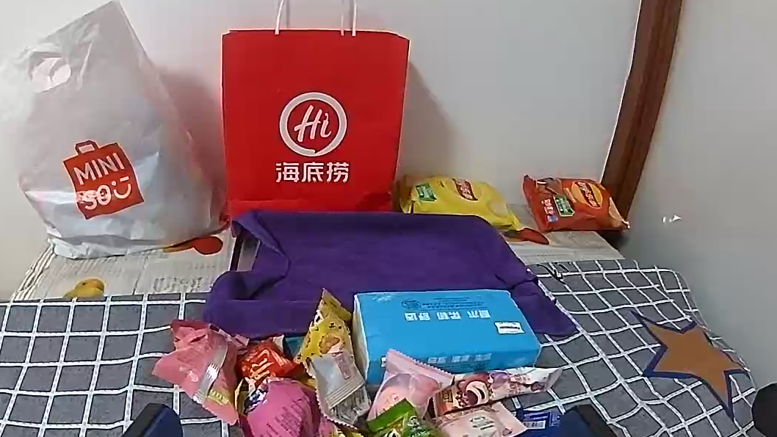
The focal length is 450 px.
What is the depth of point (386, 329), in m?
0.376
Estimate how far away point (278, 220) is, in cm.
58.7
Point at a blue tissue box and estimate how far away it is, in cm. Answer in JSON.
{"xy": [462, 330], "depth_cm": 38.0}
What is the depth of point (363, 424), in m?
0.349
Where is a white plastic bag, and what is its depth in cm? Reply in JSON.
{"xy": [107, 167], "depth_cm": 46.8}
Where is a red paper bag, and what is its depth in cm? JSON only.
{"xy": [311, 101], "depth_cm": 52.7}
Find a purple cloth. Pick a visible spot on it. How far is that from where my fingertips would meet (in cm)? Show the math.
Where the fingertips would meet: at (369, 396), depth ≈ 13.1 cm
Purple cloth: at (348, 254), depth ≈ 57.4 cm
Ahead = object depth − fingertip depth = 57.4 − 13.1 = 44.3 cm
Right of the fingertips ≈ -2.8 cm
Down from the fingertips ≈ -6.6 cm
Straight-line distance = √(ahead² + right² + down²) = √(44.3² + (-2.8)² + (-6.6)²) = 44.9 cm
